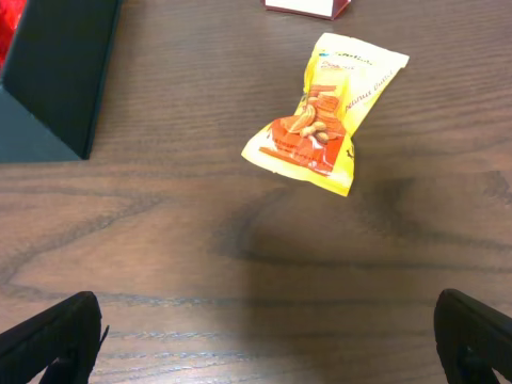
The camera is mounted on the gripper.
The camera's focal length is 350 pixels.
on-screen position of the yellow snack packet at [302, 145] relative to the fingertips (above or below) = Above.
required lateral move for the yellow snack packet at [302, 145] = Right.
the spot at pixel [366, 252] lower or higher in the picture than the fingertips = Higher.
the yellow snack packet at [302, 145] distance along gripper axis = 12 cm.
